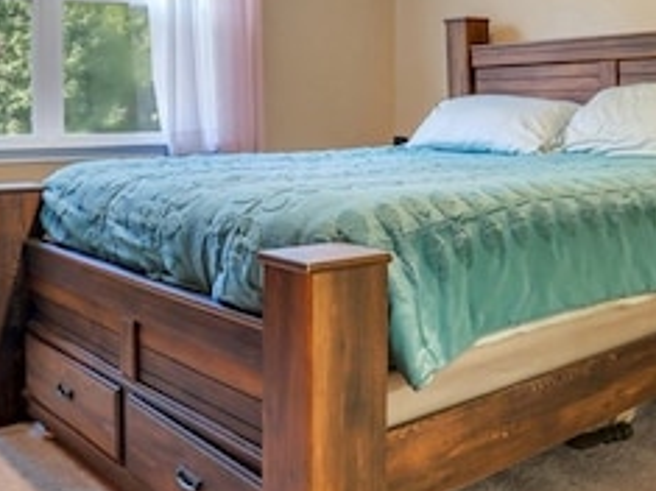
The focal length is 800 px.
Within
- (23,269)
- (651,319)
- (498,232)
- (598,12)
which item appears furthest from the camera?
(598,12)

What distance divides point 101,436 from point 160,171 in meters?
0.78

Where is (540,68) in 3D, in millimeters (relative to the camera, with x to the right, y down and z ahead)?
(1077, -901, 3929)

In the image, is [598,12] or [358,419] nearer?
[358,419]

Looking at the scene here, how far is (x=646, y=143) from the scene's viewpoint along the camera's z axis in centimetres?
290

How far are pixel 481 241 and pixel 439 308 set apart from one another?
0.63 ft

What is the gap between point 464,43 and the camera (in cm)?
432

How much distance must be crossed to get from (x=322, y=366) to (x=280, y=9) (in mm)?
3515

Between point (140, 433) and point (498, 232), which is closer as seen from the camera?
point (498, 232)

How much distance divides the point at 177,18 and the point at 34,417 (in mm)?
2012

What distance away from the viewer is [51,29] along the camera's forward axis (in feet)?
13.3

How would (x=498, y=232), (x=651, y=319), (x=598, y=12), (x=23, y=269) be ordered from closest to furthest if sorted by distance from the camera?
(x=498, y=232) → (x=651, y=319) → (x=23, y=269) → (x=598, y=12)

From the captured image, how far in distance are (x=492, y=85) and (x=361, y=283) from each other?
303 cm

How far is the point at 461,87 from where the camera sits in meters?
4.37

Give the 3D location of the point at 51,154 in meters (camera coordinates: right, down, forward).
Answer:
(-1.22, -0.45, 4.12)

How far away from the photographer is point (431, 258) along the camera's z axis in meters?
1.69

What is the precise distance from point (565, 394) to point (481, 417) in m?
0.29

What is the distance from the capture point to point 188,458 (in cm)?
204

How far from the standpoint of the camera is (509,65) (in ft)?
13.5

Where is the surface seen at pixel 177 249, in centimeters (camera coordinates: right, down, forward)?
(-34, 0, 210)

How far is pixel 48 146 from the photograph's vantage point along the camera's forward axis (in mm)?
4119

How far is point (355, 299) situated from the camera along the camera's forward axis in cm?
148

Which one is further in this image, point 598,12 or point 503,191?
point 598,12
